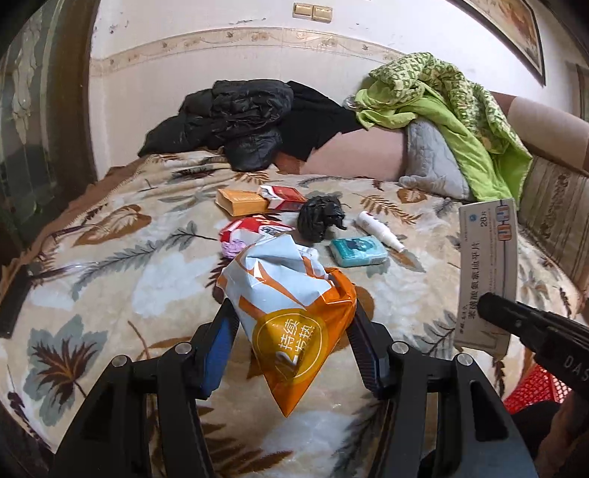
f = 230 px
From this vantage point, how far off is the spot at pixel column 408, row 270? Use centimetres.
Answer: roughly 31.6 cm
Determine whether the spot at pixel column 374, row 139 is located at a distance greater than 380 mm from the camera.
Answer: yes
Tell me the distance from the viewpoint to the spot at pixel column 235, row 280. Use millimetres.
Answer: roughly 91 mm
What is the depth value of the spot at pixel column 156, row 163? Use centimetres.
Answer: roughly 58.4 cm
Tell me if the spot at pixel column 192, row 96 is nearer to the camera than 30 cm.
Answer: no
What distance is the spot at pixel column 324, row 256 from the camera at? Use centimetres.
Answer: roughly 33.3 cm
